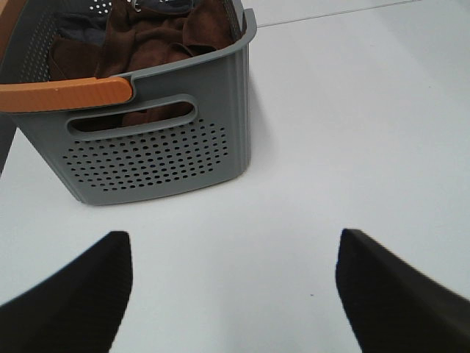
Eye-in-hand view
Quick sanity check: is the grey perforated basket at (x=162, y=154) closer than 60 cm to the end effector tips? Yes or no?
Yes.
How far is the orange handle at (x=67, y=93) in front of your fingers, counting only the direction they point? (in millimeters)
Approx. 201 mm.
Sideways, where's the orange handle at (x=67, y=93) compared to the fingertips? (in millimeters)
134 mm left.
